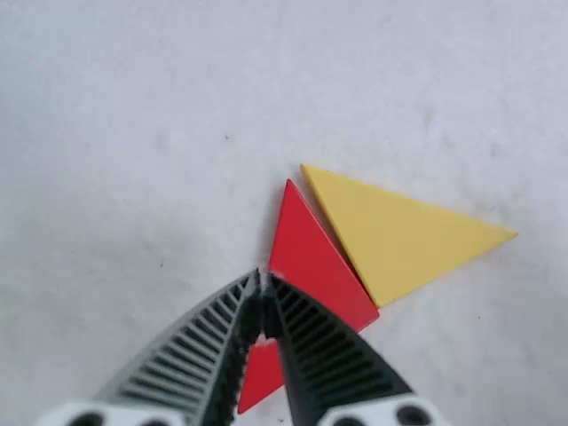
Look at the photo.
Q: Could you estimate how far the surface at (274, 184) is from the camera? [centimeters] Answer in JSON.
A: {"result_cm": 17.5}
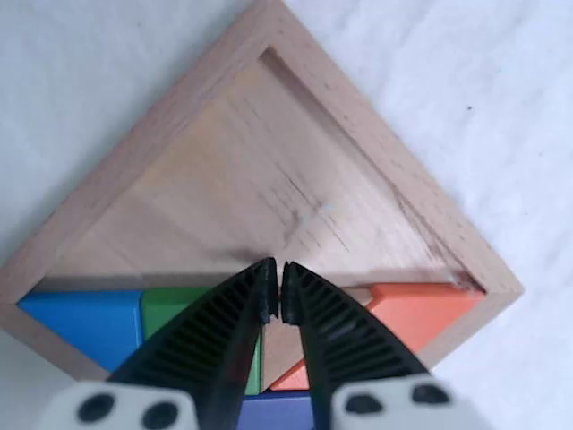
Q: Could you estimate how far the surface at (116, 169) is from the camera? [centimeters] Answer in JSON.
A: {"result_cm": 10.6}
